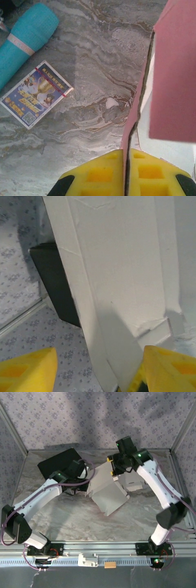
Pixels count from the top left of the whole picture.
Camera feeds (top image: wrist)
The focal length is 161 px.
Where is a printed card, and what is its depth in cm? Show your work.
Position in the image: (36, 94)
Edge pixels: (13, 115), (58, 73)
Apparent size = √((58 - 13)² + (115 - 73)²) = 62 px
Actual size ≈ 8.7 cm
Depth = focal length × actual size / apparent size = 161 × 8.7 / 62 = 22.6 cm
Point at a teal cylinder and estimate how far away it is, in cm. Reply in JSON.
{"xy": [21, 45], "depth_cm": 21.7}
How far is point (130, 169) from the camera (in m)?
0.067
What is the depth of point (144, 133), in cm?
26.2
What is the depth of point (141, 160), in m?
0.074
